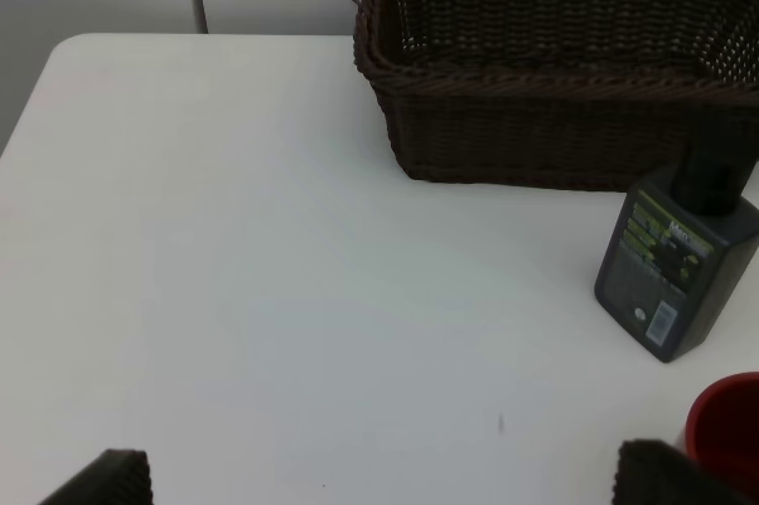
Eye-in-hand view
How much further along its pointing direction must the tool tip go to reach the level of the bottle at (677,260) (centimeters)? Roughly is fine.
28 cm
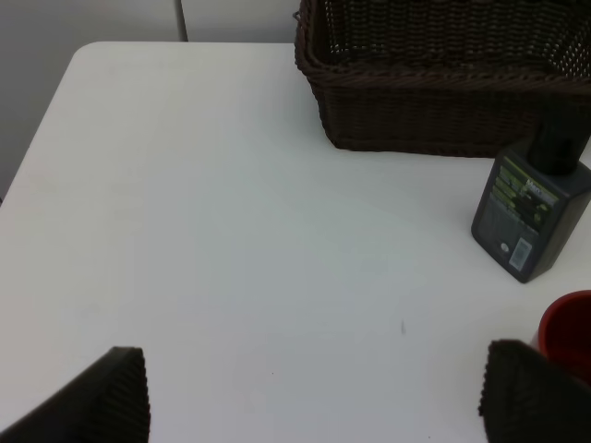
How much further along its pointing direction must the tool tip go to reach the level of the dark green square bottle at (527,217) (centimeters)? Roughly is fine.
28 cm
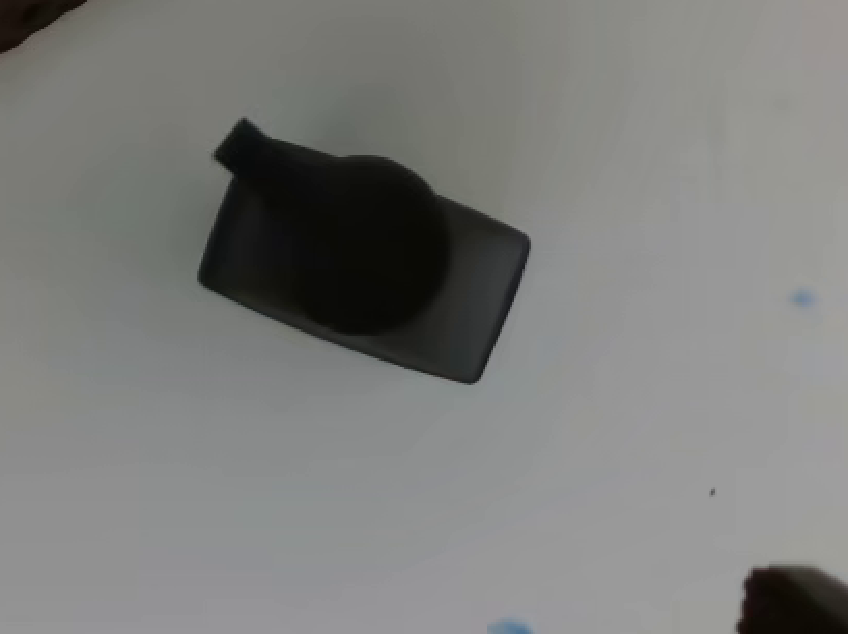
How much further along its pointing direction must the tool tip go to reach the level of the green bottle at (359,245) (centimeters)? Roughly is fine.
9 cm
